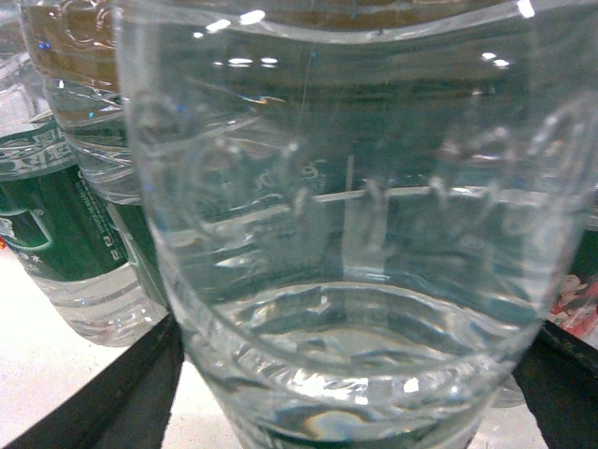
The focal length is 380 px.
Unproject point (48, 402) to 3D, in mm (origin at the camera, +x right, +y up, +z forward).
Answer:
(-149, -99, 214)

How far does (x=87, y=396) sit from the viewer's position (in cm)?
6.9

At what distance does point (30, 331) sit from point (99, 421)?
24.7 cm

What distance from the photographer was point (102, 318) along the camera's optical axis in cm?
19.2

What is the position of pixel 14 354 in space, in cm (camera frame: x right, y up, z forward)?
(-18.9, -8.0, 24.1)

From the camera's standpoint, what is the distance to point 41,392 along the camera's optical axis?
22.0cm

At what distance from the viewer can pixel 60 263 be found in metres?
0.16

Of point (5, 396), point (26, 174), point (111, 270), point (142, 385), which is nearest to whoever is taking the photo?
point (142, 385)

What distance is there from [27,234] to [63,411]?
11.3 centimetres

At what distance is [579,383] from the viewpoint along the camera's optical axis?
0.07 metres

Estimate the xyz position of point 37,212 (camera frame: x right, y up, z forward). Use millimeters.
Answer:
(-104, 8, 144)

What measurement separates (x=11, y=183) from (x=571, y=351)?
0.18 metres

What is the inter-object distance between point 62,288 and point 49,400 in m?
0.09

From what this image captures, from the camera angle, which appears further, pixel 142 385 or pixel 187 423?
pixel 187 423

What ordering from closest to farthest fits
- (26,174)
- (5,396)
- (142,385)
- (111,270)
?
(142,385)
(26,174)
(111,270)
(5,396)

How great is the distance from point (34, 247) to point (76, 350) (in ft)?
0.38

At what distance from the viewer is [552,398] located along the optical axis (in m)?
0.08

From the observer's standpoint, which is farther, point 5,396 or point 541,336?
point 5,396

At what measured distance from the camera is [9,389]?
222 millimetres

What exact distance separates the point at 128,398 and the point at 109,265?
115 millimetres

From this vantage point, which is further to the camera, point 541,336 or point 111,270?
point 111,270

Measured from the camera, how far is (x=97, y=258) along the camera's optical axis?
165 millimetres

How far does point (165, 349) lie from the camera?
0.09m
